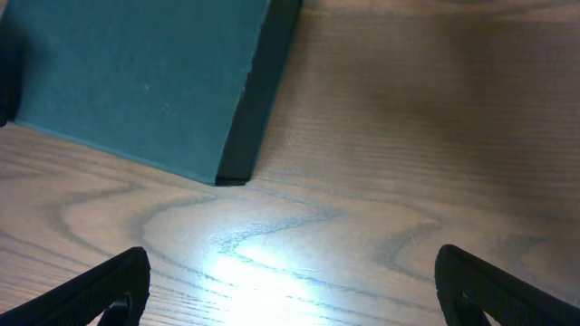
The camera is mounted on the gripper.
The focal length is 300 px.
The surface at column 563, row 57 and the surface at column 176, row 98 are 31.1 cm apart.
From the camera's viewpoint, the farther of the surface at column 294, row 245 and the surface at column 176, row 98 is the surface at column 294, row 245.
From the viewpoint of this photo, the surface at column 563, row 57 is 24.3 cm away.
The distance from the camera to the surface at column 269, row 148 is 27.3 cm.
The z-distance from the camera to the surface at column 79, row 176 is 29.9 cm.
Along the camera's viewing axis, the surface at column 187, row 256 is 27.6 cm out.
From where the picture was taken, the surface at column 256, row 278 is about 26.5 cm away.
